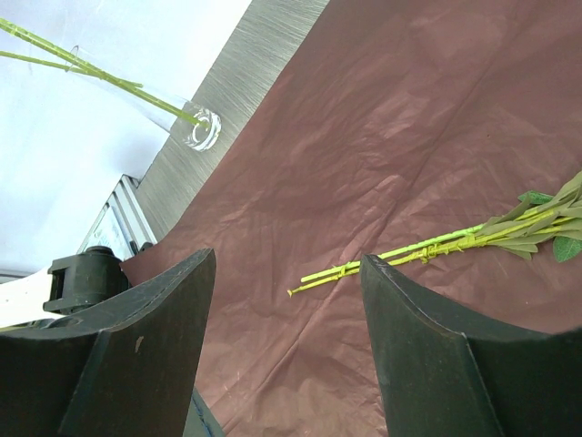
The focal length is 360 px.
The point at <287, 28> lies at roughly 521 mm from the camera.
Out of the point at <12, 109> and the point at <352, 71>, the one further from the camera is the point at <12, 109>.
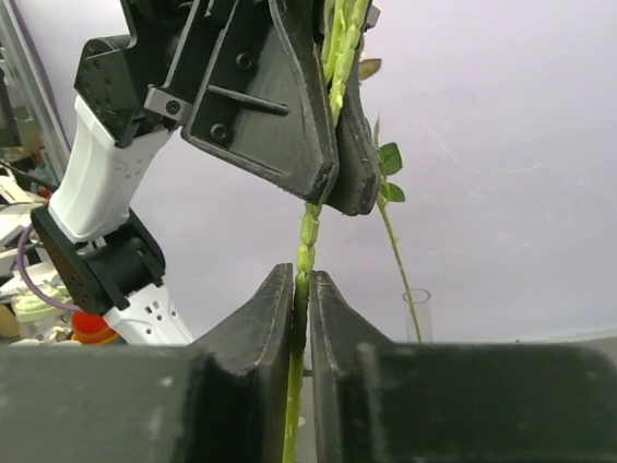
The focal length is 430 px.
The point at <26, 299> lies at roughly 809 mm from the camera.
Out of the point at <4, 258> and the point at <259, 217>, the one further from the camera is the point at <259, 217>.
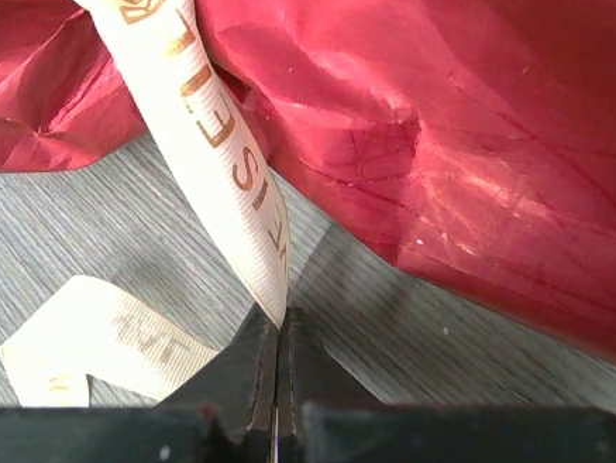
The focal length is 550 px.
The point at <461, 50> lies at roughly 80 mm from the camera.
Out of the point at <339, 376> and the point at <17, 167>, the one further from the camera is the point at <17, 167>.
